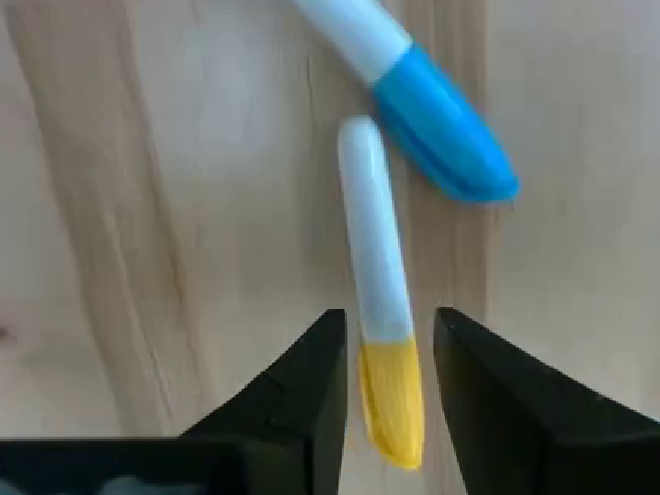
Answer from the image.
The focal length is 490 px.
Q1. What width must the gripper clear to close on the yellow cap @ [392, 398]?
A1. about 0.5 in

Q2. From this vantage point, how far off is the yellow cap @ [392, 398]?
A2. about 4.6 in

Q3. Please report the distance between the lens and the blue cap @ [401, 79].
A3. about 4.0 in

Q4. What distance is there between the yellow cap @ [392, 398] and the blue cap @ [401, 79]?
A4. about 2.8 in

